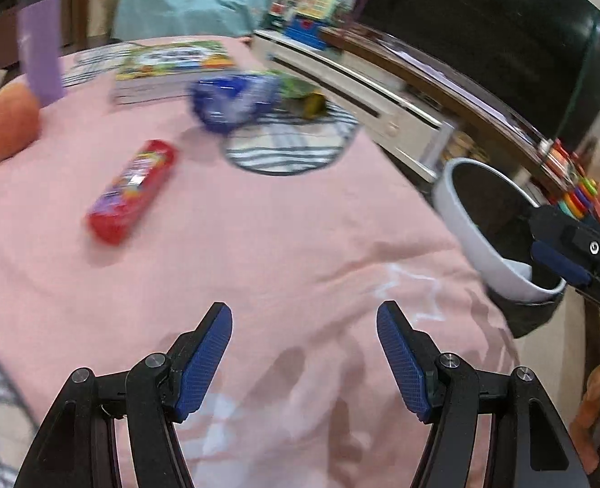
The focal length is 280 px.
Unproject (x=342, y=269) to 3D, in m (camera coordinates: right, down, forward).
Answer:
(0.029, 0.018, 0.190)

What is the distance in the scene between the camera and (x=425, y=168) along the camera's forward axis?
1.040 m

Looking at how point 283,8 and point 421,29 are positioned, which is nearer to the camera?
point 421,29

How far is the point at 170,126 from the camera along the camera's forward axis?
0.246 meters

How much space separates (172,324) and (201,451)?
0.237 ft

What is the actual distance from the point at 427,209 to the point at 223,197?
0.609ft

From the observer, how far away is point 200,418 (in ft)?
0.377

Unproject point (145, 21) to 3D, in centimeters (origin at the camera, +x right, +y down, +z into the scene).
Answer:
(-91.9, -130.2, 105.6)

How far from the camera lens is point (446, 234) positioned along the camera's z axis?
8.92 inches

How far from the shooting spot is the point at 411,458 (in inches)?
4.65

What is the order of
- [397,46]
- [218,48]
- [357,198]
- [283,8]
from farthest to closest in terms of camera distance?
1. [283,8]
2. [397,46]
3. [218,48]
4. [357,198]

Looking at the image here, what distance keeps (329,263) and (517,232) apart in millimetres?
317

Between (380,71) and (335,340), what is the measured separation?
1179 mm

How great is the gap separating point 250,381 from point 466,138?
1.144 m

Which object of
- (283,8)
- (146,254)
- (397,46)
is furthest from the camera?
(283,8)

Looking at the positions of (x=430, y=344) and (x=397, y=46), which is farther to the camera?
(x=397, y=46)

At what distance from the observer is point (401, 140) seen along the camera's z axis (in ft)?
3.438

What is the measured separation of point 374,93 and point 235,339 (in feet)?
3.784

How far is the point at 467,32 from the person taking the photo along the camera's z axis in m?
0.738

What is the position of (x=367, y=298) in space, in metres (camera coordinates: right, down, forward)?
(0.045, 0.036, 0.180)

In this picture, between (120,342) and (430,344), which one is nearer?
(430,344)

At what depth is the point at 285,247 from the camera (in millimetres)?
191

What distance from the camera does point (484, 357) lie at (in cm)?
16.8
